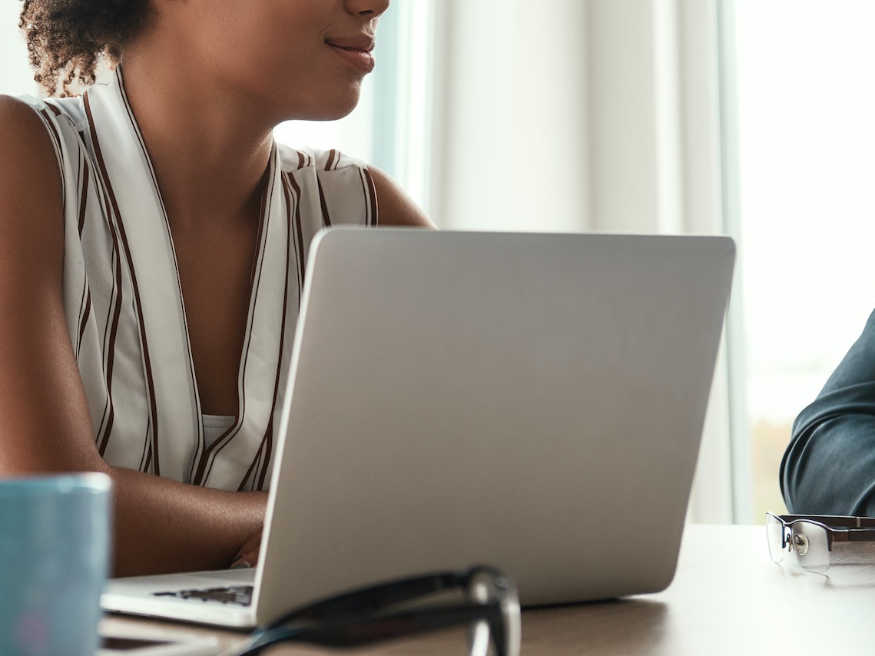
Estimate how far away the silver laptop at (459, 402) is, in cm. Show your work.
Edges: (280, 426), (701, 426)
Physical size: about 26.6 cm
Size in pixels = 701 - 280 = 421 px
Focal length: about 1410 px
Depth = focal length * physical size / size in pixels = 1410 * 26.6 / 421 = 89.1 cm
